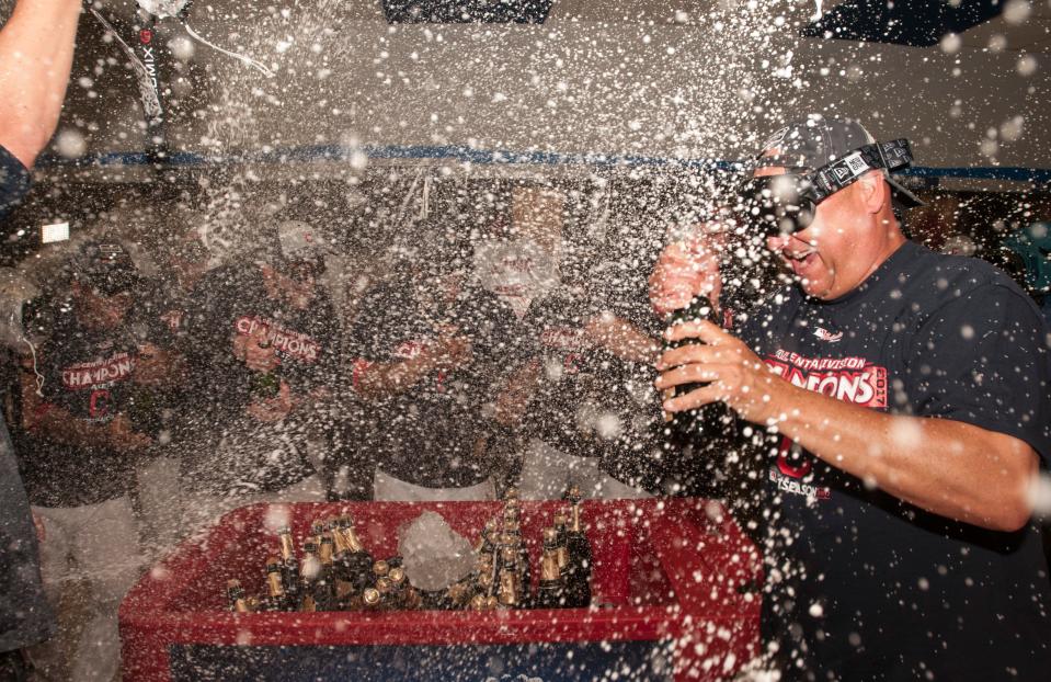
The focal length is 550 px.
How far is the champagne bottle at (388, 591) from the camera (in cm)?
212.5
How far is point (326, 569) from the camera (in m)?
2.215
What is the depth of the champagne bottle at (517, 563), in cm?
219.3
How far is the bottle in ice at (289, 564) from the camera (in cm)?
218.4
